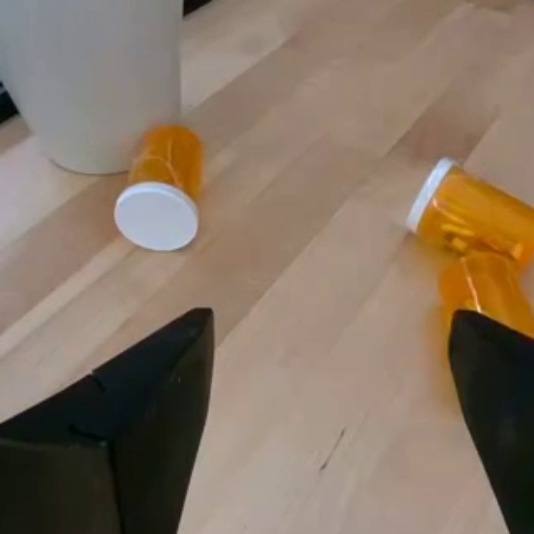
(1) The orange bottle seen at (156, 211) — how far ahead of the fingertips along the approach axis? I need it in m. Digits only.
Solution: 0.185
(2) the move, not forward, that aims the claw at the white pot seen at (70, 19)? I need it in m. Digits only. Positive means right and down.
Solution: (-0.114, -0.072)
(3) How far in the gripper's pointing direction does the white pot seen at (70, 19) lie beyond the fingertips? I need it in m. Digits only.
Solution: 0.188
(4) Looking at the gripper, is the orange bottle seen at (156, 211) off to its left or its right?
Solution: left
